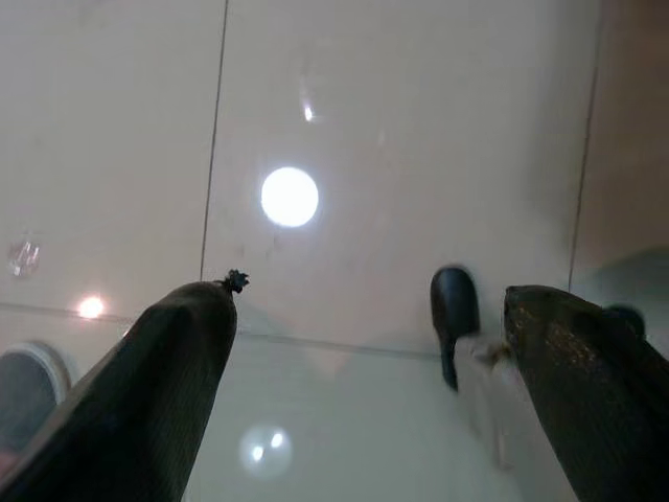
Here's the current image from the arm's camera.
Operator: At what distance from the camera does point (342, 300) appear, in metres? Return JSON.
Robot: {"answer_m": 0.675}
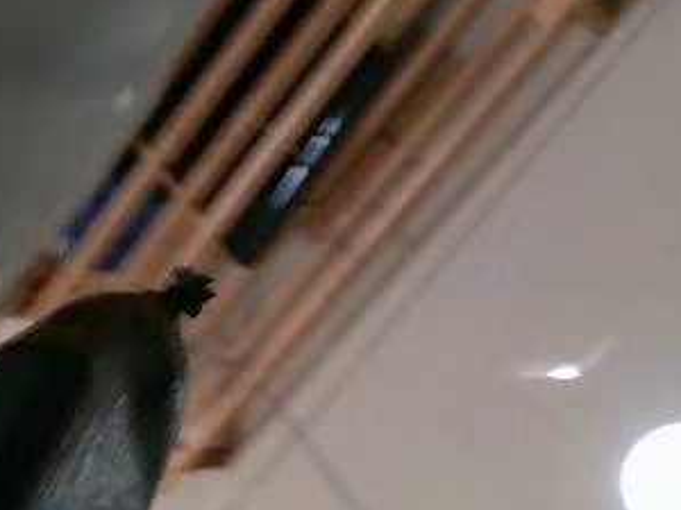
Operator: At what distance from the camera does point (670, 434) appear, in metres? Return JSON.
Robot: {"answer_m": 0.667}
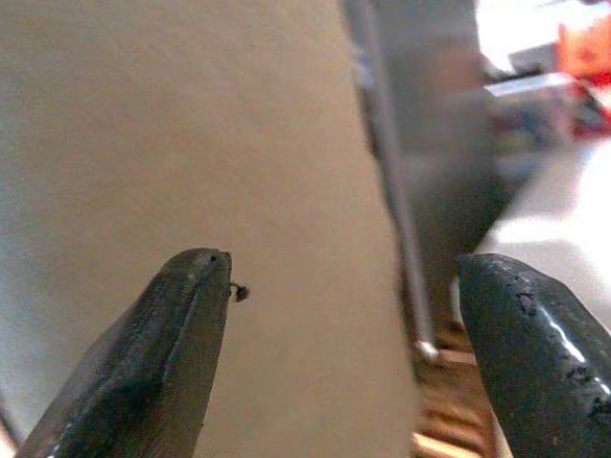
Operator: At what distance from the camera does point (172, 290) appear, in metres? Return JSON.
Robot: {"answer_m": 0.075}
